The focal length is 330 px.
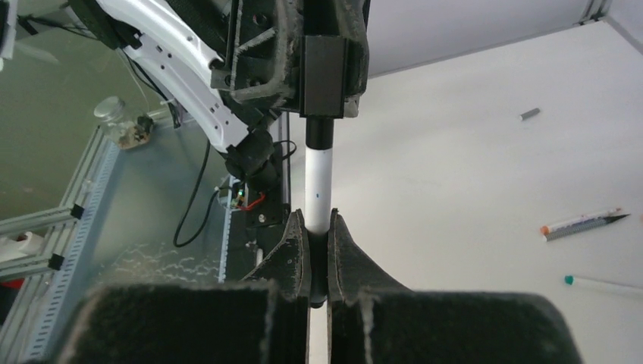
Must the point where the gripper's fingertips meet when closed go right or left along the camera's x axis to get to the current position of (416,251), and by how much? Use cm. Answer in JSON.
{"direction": "right", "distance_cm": 14.6}

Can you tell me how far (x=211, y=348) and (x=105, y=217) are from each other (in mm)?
845

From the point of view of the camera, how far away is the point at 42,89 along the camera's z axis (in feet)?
4.041

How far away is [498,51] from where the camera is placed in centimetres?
71.1

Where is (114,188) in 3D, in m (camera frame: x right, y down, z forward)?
(-0.498, 0.015, 0.771)

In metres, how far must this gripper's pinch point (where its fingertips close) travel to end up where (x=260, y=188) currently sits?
0.489

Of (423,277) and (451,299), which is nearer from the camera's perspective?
(451,299)

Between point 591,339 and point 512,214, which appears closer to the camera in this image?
point 591,339

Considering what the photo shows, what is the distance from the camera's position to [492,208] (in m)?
0.519

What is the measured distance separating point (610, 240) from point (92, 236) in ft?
3.077

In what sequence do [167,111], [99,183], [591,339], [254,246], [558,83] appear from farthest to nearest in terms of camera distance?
[167,111], [99,183], [558,83], [254,246], [591,339]

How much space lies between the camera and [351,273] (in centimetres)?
8.2

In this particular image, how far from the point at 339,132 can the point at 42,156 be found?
1414mm

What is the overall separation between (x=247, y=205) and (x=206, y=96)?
0.736 feet

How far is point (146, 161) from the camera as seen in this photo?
2.611 feet

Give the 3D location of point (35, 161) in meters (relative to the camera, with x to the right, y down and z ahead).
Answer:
(-1.244, -0.087, 1.392)

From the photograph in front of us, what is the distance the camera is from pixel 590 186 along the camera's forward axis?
0.499 meters

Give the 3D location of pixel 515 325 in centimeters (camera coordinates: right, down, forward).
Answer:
(1.9, 1.4, 3.2)

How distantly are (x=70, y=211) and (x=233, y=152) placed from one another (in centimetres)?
47.9

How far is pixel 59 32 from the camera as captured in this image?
666 mm

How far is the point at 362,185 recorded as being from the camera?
0.607 meters

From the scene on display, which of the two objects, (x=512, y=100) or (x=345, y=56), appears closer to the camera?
(x=345, y=56)

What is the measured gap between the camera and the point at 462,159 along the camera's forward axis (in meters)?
0.583

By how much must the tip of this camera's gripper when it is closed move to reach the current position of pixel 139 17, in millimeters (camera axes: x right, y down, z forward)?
(-190, -188, 186)

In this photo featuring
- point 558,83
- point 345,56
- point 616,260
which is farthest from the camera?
point 558,83

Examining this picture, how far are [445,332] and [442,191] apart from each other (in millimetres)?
559

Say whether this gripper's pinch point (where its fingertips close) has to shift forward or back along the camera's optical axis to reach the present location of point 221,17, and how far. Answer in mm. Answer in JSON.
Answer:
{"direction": "forward", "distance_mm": 80}
